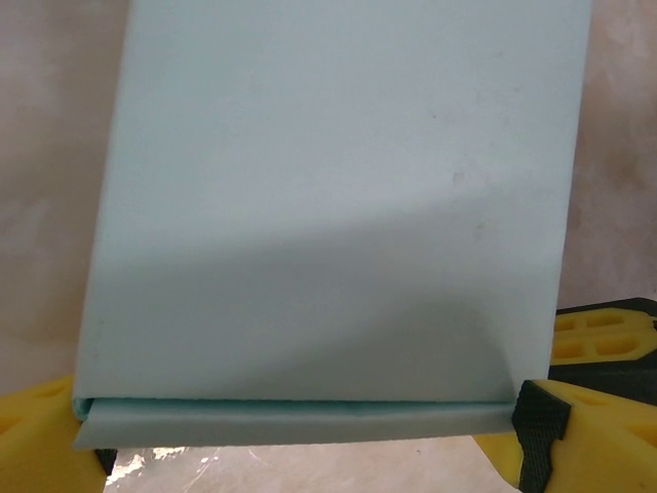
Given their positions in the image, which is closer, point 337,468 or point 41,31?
point 41,31

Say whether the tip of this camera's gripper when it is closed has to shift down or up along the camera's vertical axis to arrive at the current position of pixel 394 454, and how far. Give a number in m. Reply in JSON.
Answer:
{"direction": "down", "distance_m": 0.036}

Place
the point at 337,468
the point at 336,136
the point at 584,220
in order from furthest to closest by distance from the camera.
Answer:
the point at 584,220 > the point at 337,468 > the point at 336,136

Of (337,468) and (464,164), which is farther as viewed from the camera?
(337,468)

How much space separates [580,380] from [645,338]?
1.10 inches

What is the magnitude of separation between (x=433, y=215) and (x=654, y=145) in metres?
0.18

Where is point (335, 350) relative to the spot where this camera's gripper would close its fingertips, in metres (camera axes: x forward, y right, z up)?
(-0.011, 0.002, 0.014)

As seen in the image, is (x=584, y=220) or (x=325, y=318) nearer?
(x=325, y=318)

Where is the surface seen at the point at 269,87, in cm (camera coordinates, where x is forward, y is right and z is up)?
(7.8, -1.0, 3.1)

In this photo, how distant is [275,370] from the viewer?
7.9cm

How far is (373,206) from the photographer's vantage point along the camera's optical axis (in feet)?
0.28

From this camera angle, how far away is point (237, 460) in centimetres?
11.6

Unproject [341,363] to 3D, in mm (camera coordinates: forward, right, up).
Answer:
(83, 4, -23)

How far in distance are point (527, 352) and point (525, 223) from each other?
0.103 ft

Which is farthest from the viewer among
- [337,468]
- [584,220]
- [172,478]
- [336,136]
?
[584,220]

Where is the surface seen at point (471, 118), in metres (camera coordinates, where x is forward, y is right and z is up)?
(0.091, 0.034, 0.030)

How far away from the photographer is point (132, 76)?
72 mm

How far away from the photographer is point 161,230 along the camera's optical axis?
7.3cm

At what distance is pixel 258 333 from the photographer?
0.256 ft

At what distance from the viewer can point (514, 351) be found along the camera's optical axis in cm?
9.6

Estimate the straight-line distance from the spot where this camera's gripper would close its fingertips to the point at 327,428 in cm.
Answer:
1.2

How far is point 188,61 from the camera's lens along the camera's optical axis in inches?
2.94

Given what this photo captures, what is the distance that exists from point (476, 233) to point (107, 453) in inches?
3.68

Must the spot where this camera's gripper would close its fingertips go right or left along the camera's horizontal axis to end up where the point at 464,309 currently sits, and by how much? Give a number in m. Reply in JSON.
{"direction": "right", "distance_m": 0.032}

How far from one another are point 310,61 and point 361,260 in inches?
1.63

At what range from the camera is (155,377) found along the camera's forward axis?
7.2 centimetres

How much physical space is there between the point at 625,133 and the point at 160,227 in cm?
21.2
